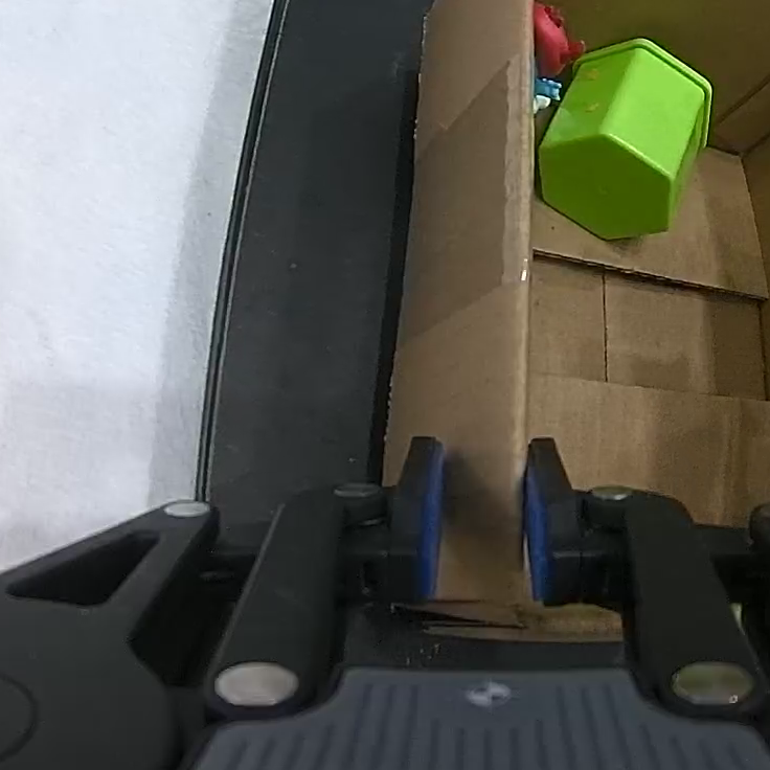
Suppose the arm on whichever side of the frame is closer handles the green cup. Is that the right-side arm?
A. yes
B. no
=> A.
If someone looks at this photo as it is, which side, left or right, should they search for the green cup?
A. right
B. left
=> A.
